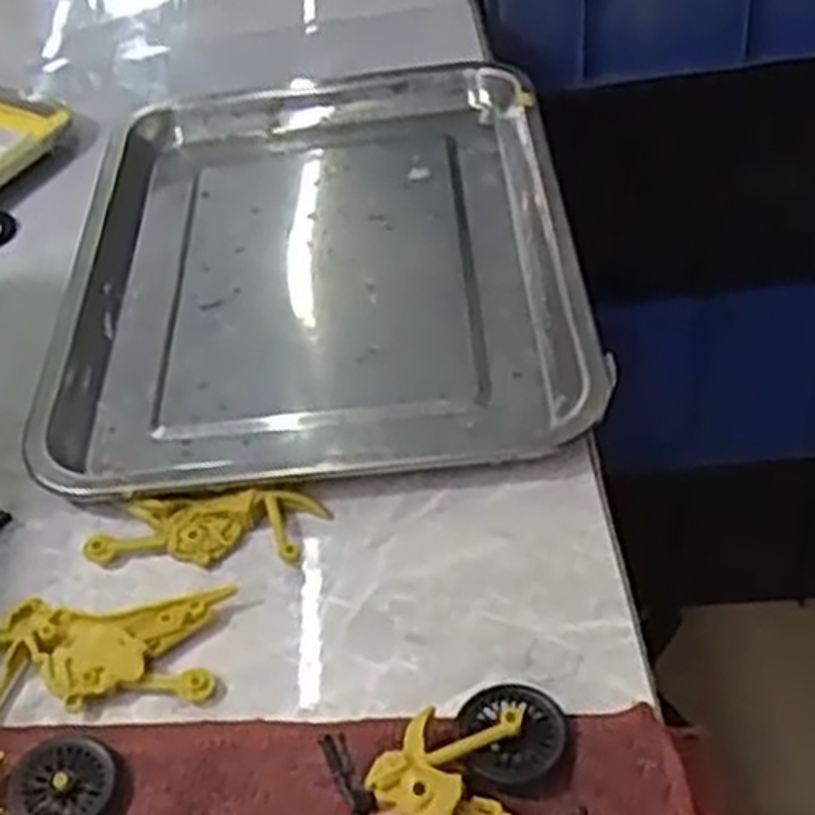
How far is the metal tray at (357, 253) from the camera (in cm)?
62.7
